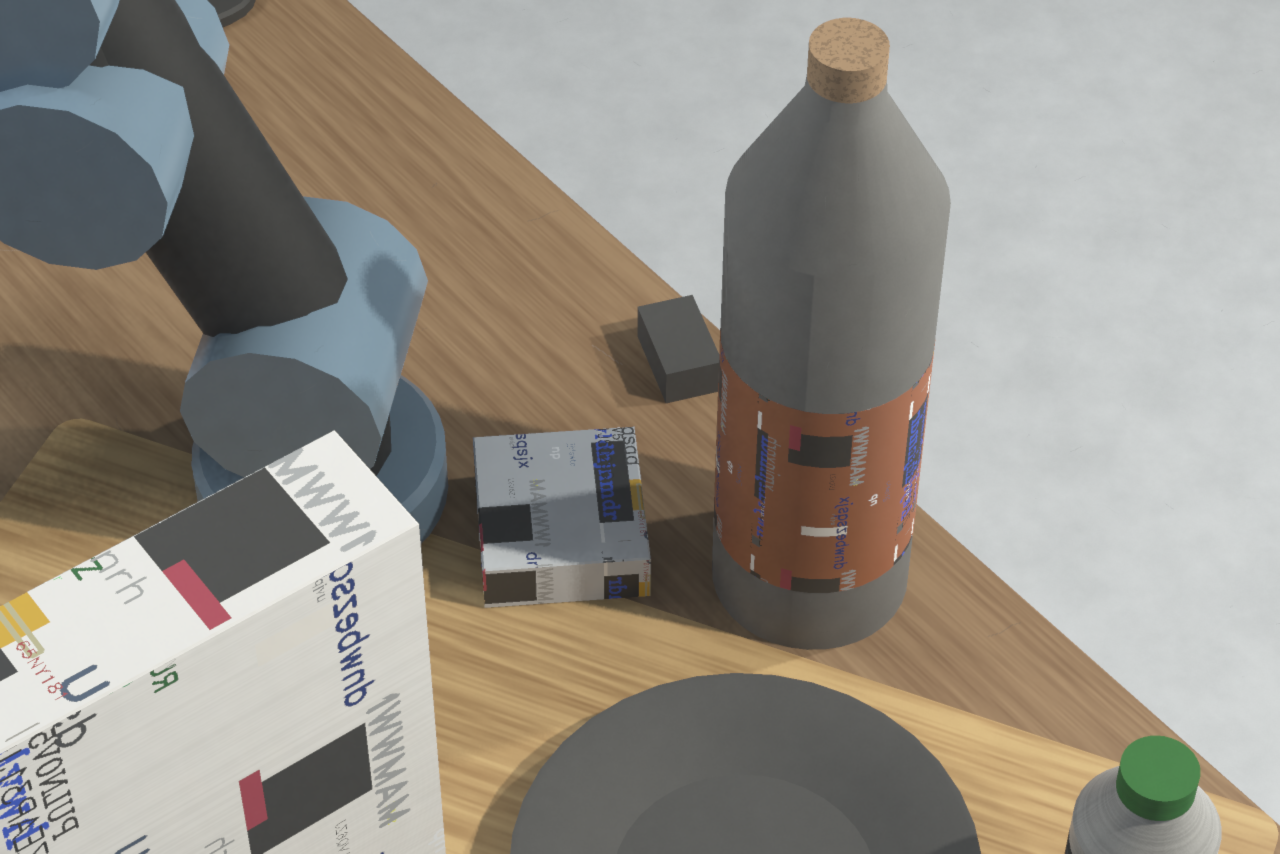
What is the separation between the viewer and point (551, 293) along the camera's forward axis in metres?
1.436

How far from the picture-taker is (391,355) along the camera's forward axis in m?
1.254

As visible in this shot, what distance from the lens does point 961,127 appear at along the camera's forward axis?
8.821 ft

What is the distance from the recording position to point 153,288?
4.716 feet

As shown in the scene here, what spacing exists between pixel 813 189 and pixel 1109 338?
1.444m

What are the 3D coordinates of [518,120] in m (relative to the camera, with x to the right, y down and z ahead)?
(-0.111, -0.281, 2.693)

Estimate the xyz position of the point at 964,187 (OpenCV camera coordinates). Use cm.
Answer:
(29.1, -21.5, 263.6)

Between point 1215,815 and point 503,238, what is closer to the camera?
point 1215,815

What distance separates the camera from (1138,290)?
8.369 ft

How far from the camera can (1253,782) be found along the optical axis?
7.243ft

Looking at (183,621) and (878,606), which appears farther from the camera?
(878,606)

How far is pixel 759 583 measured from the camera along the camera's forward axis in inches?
49.96

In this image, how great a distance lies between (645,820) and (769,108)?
1552 mm

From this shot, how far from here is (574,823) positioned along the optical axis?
3.987 ft

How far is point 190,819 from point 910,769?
362mm

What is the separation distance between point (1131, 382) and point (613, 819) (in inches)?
52.80

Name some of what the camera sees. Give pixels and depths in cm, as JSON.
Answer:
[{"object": "box", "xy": [561, 517], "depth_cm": 130.5}, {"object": "block", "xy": [678, 348], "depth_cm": 138.4}]

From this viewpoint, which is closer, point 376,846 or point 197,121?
point 376,846
